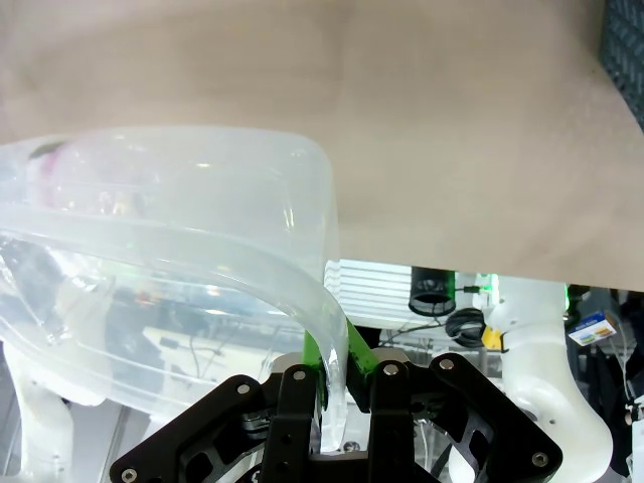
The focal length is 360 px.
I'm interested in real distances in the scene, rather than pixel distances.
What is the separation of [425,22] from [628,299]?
1952 mm

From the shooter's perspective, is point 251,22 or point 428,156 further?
point 428,156

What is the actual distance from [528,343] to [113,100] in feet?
2.012

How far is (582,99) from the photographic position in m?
0.217

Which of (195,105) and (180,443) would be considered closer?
(180,443)

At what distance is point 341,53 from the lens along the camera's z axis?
0.243 meters

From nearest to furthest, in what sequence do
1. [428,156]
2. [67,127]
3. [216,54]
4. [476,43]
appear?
[476,43]
[216,54]
[428,156]
[67,127]

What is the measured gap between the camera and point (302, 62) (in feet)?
0.836

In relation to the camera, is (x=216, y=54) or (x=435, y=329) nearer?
(x=216, y=54)

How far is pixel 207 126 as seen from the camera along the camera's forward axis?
32.2 cm

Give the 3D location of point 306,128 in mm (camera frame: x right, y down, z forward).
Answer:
(-14, -104, 305)

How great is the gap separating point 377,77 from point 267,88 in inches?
3.59

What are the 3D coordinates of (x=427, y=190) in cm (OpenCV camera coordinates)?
(9.9, -5.4, 33.3)

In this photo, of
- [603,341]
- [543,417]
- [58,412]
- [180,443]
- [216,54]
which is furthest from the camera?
[603,341]

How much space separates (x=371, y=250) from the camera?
1.383ft

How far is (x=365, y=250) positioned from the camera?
0.423 m

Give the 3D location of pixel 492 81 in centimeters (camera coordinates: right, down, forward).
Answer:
(12.7, -12.5, 23.1)

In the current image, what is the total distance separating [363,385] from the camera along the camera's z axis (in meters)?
0.112

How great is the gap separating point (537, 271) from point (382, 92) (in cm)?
29.3

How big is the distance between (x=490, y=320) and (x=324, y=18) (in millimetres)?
552

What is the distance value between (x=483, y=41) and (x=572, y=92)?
0.083 m

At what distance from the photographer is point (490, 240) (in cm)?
36.8

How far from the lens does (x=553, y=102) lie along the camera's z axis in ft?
0.747
